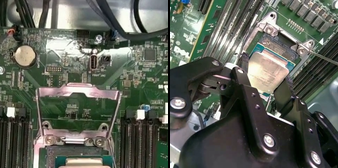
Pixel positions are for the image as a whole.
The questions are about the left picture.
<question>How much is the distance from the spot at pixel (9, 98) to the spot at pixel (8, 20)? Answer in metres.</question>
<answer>It comes to 0.087 m.</answer>
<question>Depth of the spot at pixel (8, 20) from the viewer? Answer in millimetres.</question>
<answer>Approximately 215 mm.</answer>
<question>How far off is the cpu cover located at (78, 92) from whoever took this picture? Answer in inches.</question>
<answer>Roughly 7.6 in from the viewpoint.</answer>
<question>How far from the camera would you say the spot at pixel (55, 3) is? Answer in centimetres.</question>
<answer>22.1 cm, roughly.</answer>
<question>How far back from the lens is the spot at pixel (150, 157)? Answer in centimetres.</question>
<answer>18.6 cm.</answer>
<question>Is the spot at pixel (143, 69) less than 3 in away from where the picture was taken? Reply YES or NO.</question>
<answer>NO</answer>
